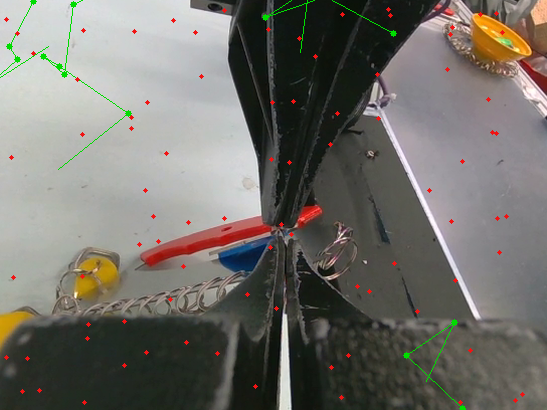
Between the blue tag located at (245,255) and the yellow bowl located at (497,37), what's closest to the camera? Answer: The blue tag.
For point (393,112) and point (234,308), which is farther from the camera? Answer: Point (393,112).
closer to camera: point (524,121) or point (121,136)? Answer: Point (121,136).
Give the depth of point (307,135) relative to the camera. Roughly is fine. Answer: 134 mm.
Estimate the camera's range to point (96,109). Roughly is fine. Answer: 319 mm.
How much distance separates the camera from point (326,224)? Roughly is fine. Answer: 326 mm.
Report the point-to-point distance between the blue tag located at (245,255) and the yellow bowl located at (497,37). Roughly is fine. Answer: 759 mm.
